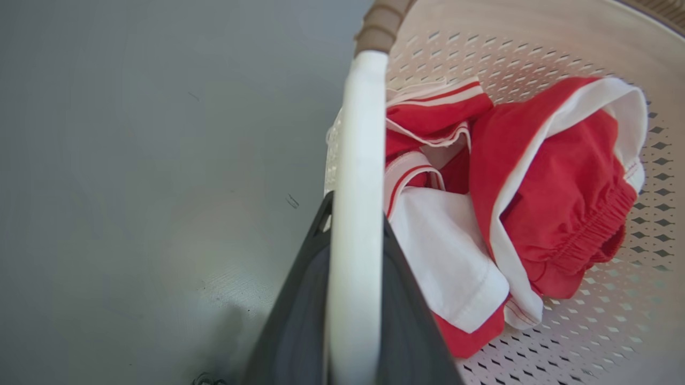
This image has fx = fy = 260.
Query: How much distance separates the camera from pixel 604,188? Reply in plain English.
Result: Looking through the camera, pixel 604,188 is about 14.3 centimetres away.
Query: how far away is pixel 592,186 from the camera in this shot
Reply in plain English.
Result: The distance between the lens and pixel 592,186 is 14.4 centimetres.
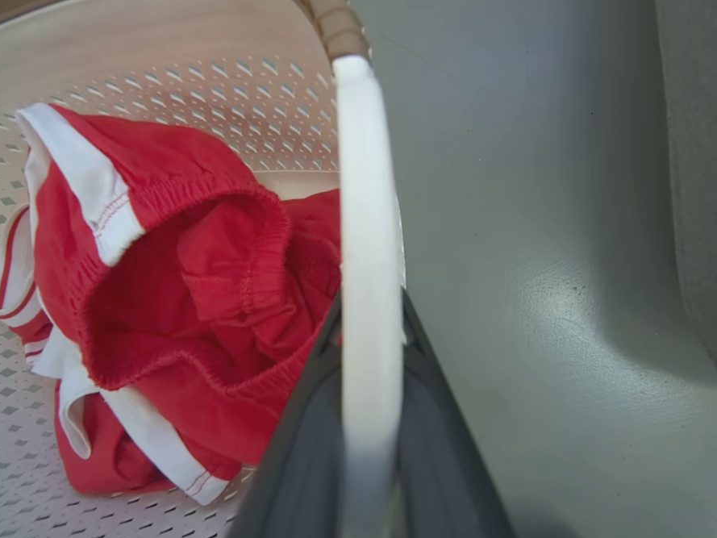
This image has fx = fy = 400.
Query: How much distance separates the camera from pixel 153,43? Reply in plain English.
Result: Looking through the camera, pixel 153,43 is about 14.3 centimetres away.
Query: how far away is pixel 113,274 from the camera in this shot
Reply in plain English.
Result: The distance between the lens and pixel 113,274 is 14.2 centimetres.
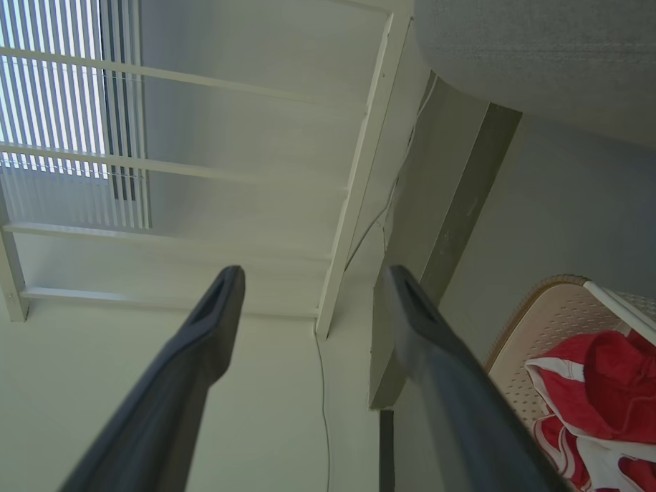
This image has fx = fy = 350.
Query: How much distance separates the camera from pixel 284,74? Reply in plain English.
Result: Looking through the camera, pixel 284,74 is about 91.4 centimetres away.
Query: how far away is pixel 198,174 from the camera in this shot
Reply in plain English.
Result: The distance between the lens and pixel 198,174 is 77.0 centimetres.
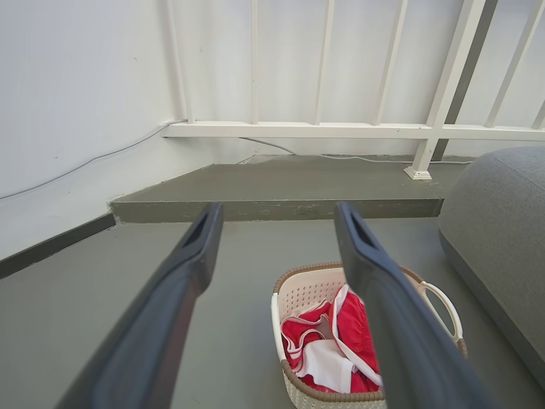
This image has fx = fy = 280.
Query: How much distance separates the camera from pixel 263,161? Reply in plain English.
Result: Looking through the camera, pixel 263,161 is about 104.0 centimetres away.
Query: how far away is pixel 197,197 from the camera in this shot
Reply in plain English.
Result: The distance between the lens and pixel 197,197 is 82.1 centimetres.
